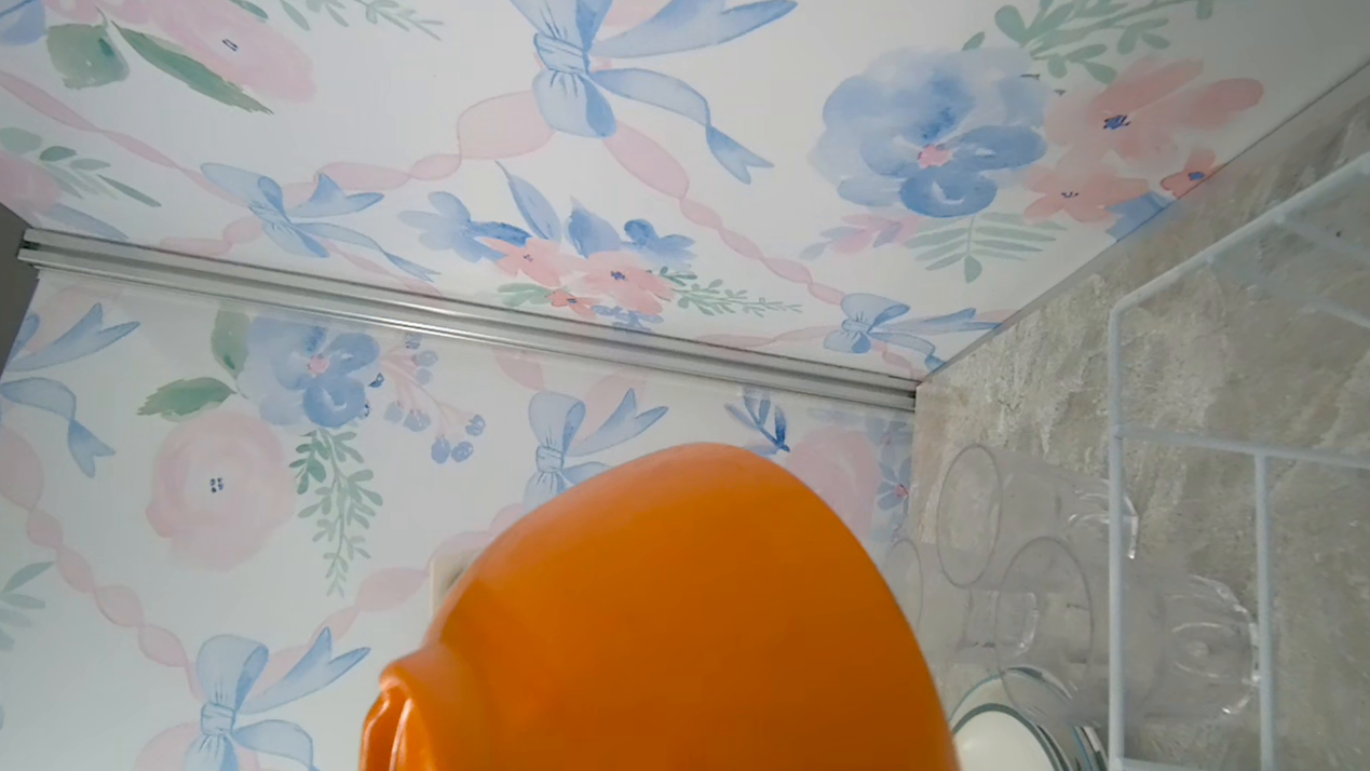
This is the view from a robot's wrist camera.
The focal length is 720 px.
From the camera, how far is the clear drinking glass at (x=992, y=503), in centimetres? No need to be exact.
59 centimeters
